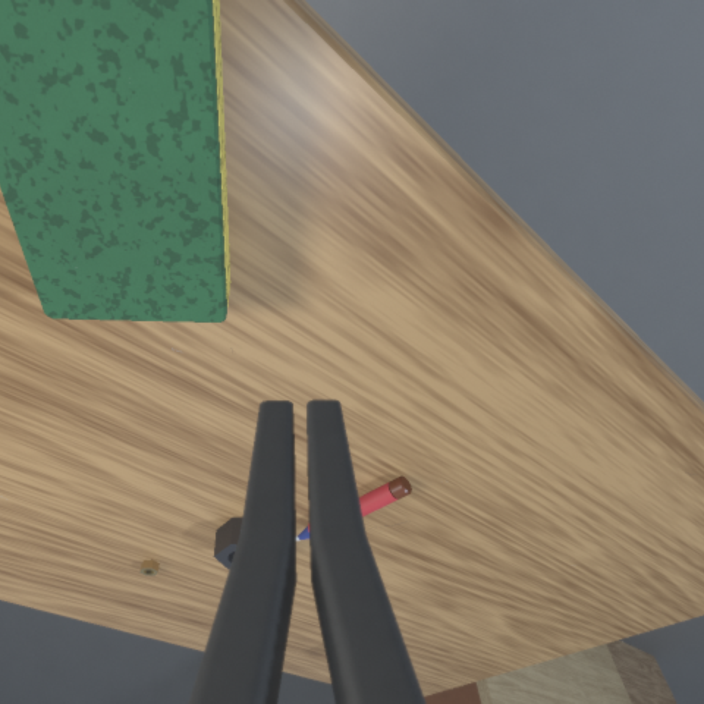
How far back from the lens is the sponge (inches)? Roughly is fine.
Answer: 6
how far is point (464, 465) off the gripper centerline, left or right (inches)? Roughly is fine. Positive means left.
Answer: -4
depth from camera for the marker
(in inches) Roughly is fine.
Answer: 13
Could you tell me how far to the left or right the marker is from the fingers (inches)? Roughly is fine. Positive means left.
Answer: -2
